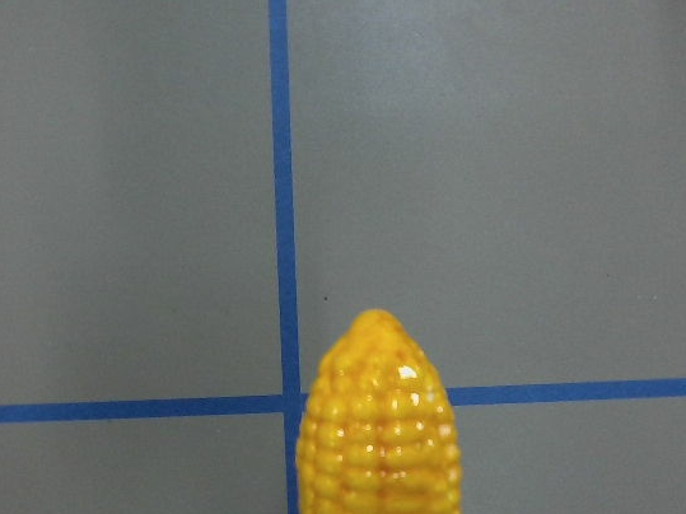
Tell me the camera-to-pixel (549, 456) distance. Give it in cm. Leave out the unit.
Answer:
32.7
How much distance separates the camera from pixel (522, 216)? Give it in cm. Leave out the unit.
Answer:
32.7
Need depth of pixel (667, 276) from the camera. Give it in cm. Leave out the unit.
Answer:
32.9
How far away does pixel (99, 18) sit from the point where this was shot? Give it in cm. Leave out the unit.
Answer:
32.2
